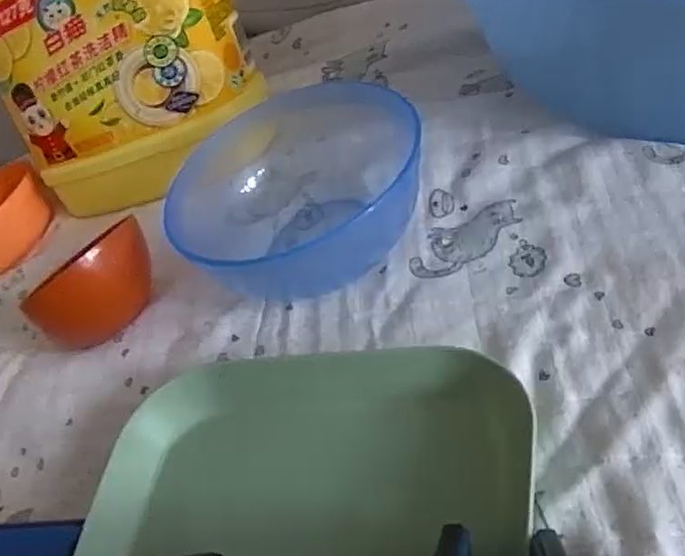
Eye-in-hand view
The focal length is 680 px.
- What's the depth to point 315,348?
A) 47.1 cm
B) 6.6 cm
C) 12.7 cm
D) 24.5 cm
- D
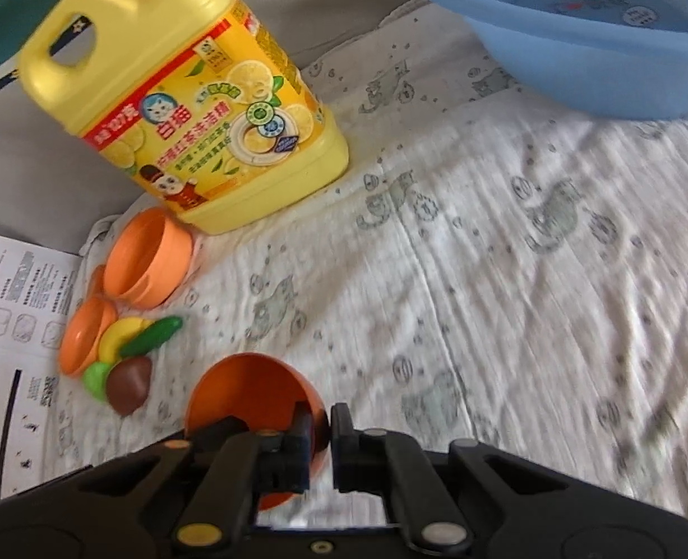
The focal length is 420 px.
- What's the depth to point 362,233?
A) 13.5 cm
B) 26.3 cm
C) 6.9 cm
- B
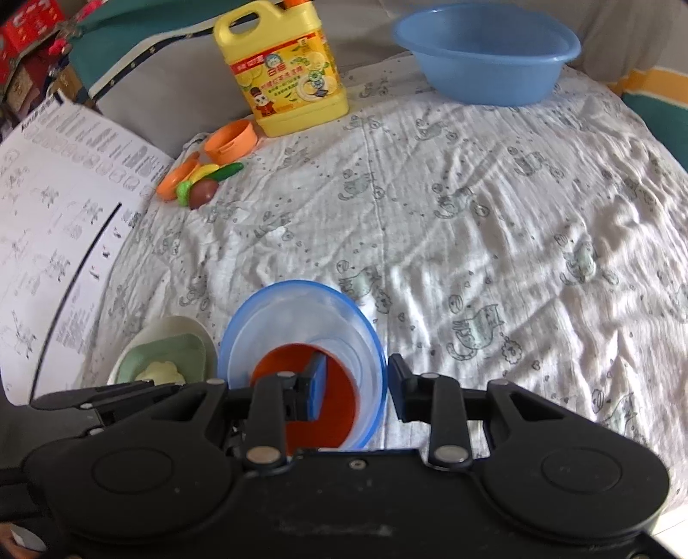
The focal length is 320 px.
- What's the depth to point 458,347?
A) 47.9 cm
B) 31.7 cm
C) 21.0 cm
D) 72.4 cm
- C
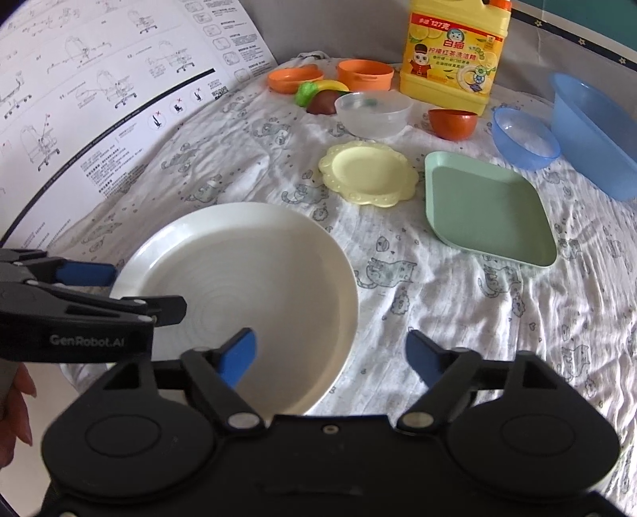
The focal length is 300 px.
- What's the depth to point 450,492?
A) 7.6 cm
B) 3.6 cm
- B
